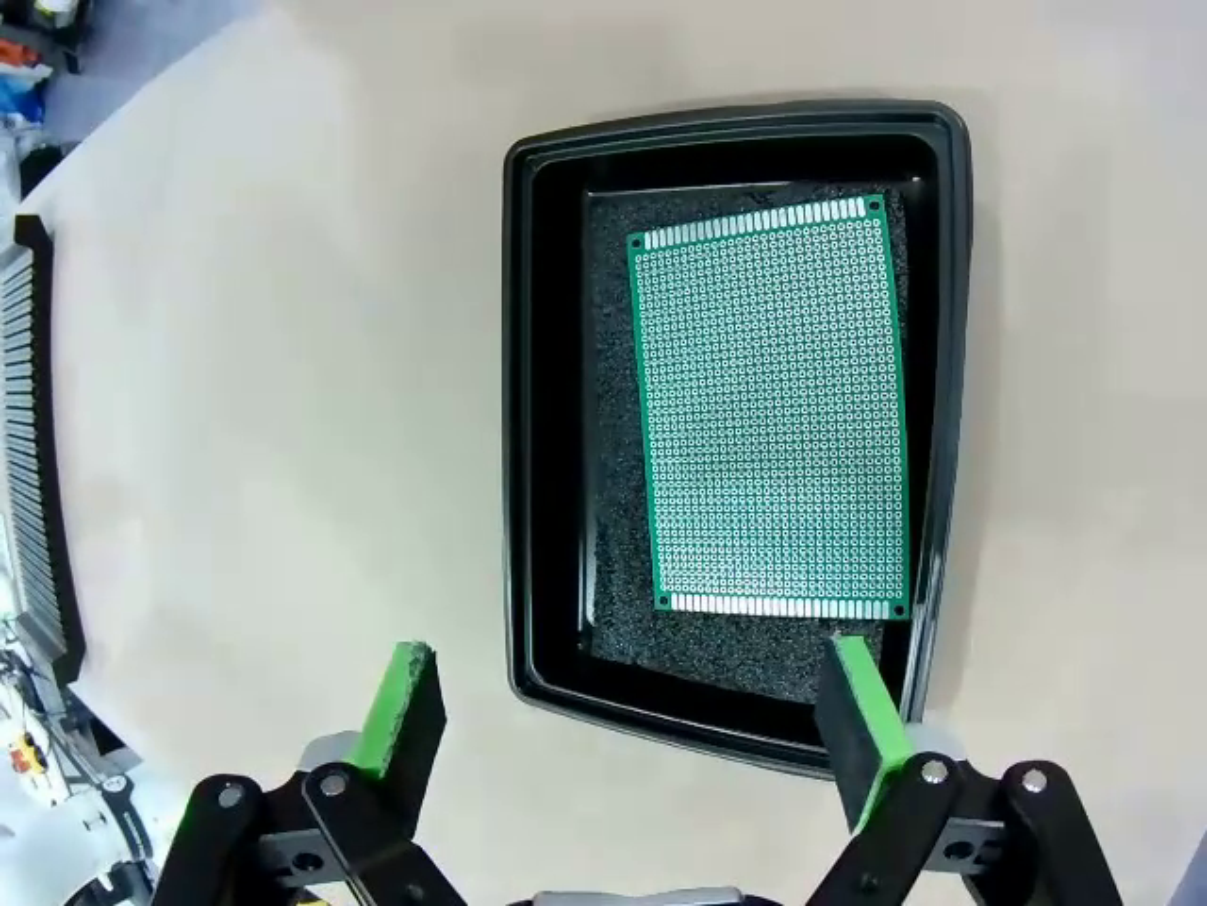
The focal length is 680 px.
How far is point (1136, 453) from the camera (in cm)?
15.9
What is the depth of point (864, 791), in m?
0.101
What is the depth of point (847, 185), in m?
0.179
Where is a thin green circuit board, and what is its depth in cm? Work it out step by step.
Location: (764, 312)
Edge pixels: (757, 213), (788, 615)
Size in pixels = sqrt((788 - 757)^2 + (615 - 213)^2) = 403 px
Real size ≈ 12.2 cm
Depth = focal length * real size / size in pixels = 680 * 12.2 / 403 = 20.6 cm
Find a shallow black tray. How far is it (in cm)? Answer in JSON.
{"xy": [908, 146], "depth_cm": 15.9}
